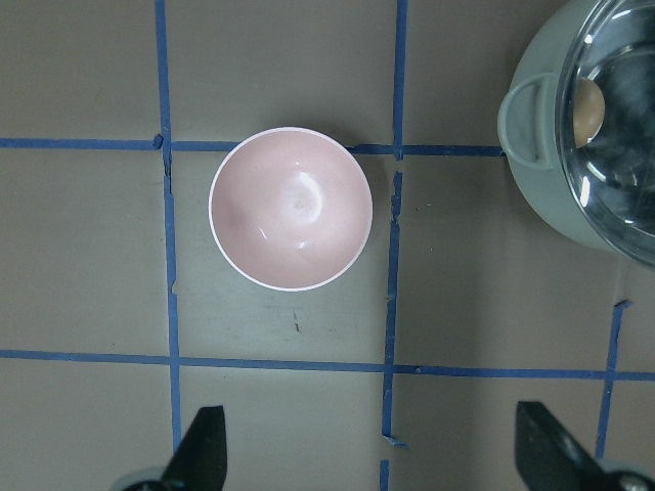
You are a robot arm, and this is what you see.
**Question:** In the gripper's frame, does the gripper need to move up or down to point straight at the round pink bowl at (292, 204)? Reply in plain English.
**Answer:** Go up.

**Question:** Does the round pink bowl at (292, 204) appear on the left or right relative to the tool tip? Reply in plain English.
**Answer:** Left.

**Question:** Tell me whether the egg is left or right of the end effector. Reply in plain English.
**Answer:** Right.

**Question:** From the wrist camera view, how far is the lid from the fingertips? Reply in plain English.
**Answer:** Distance is 388 millimeters.

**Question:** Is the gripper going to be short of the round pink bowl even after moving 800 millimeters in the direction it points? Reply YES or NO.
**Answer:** NO

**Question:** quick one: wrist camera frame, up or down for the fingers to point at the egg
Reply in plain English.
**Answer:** Up from the camera's view.

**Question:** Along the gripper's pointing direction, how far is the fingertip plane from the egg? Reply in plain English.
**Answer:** Around 254 millimeters forward.

